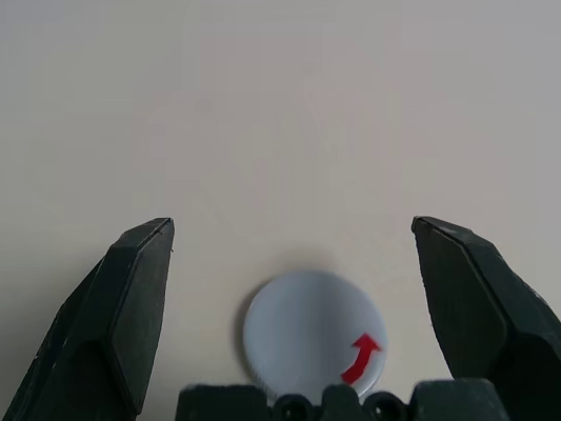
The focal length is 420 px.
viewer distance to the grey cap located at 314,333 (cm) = 15.1
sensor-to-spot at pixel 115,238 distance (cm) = 17.3
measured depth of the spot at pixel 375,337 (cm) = 15.2
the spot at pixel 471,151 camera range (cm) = 21.6
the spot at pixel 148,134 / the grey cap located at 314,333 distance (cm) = 13.2
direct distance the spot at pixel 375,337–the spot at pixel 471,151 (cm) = 11.9
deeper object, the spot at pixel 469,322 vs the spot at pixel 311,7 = spot at pixel 311,7
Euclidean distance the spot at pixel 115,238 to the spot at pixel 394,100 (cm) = 16.9
